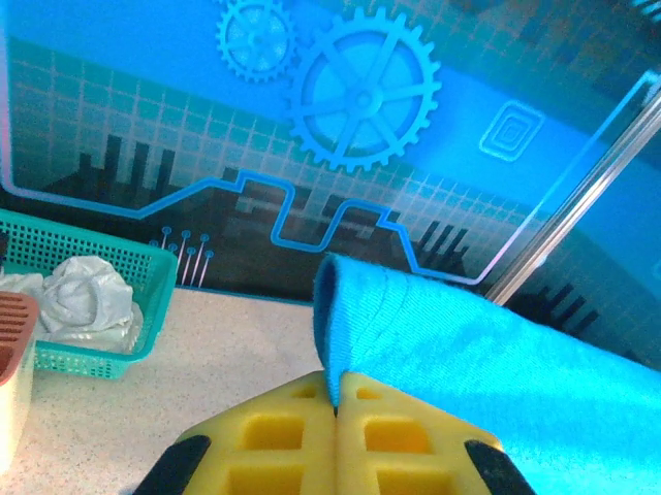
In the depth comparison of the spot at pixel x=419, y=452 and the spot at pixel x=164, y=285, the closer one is the spot at pixel x=419, y=452.
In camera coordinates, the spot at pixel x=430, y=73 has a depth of 70.6 cm.
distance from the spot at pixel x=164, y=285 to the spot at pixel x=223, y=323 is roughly 16.6 cm
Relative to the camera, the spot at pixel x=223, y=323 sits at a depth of 82.7 cm.
